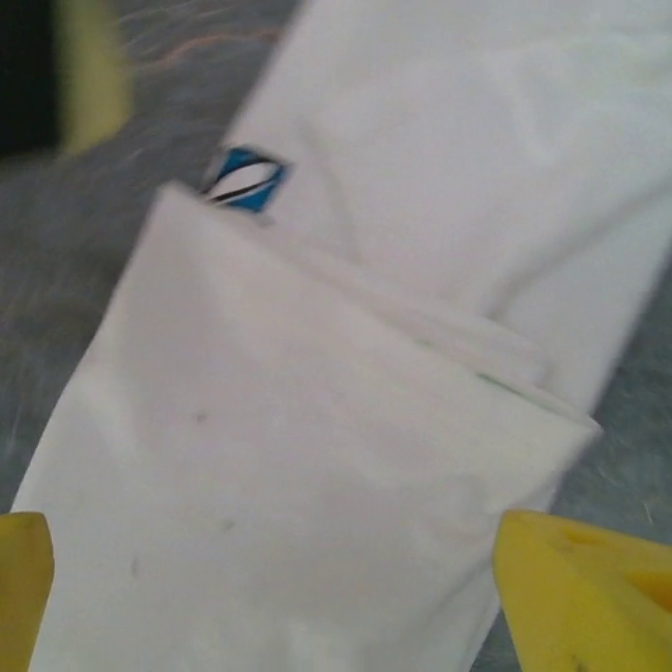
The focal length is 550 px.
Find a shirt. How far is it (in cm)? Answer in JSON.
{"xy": [349, 420], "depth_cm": 20.6}
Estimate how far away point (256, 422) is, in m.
0.21
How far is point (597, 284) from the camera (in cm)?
21.1
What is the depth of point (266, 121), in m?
0.24
